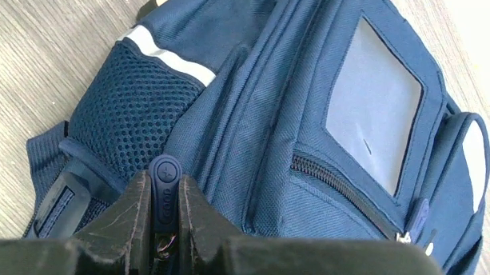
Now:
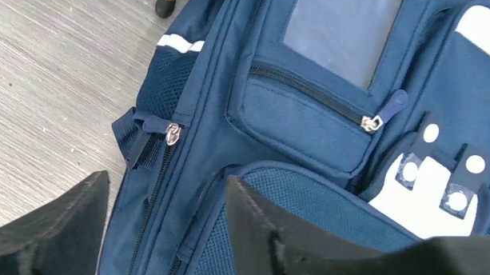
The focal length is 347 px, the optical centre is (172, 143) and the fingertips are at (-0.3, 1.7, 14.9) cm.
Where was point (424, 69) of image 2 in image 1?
[434, 177]
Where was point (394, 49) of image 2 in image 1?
[415, 151]
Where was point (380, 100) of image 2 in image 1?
[406, 211]
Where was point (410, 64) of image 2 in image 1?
[426, 170]
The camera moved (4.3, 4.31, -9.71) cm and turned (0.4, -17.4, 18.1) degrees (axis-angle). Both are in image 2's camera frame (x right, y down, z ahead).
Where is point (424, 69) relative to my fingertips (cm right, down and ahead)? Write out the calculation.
In image 1: (434, 177)
Lens distortion: small
With the camera's turn undone = (434, 177) rotated by (-0.4, 17.4, -18.1) degrees = (653, 58)
Disparity in x = 653 − 424 = 229 px
Pixels from centre = 653 − 172 = 481 px
Depth = (focal length × move right − pixels from centre × move ahead) / disparity = (347 × 4.3 − 481 × (-9.71)) / 229 = (1492.1 − (-4670.51)) / 229 = 6162.61 / 229 = 26.9 cm
Right of the camera ≈ 19.8 cm
Down from the camera ≈ -5.9 cm
Offset = (right, down, depth) − fingertips = (19.8, -5.9, 26.9) − (-0.3, 1.7, 14.9) = (20.1, -7.6, 12.0) cm
Between the fingers? no
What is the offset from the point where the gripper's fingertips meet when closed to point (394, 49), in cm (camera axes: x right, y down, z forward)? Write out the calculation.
In image 1: (415, 151)
Lens distortion: small
With the camera's turn undone = (415, 151) rotated by (-0.4, 17.4, -18.1) degrees = (606, 35)
Disparity in x = 606 − 394 = 212 px
Pixels from centre = 606 − 172 = 434 px
Depth = (focal length × move right − pixels from centre × move ahead) / disparity = (347 × 4.3 − 434 × (-9.71)) / 212 = (1492.1 − (-4214.14)) / 212 = 5706.24 / 212 = 26.9 cm
Right of the camera ≈ 17.4 cm
Down from the camera ≈ -7.4 cm
Offset = (right, down, depth) − fingertips = (17.4, -7.4, 26.9) − (-0.3, 1.7, 14.9) = (17.7, -9.1, 12.0) cm
Between the fingers? no
